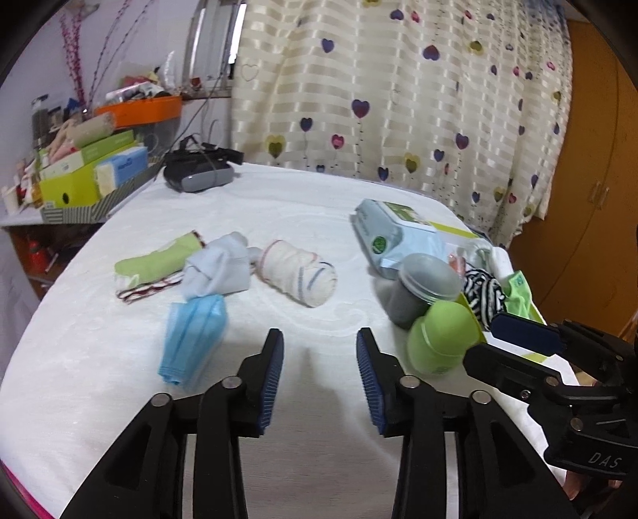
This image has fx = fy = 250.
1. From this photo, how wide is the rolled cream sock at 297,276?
~49 mm
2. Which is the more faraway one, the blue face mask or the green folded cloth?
the green folded cloth
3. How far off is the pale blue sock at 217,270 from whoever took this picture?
~200 mm
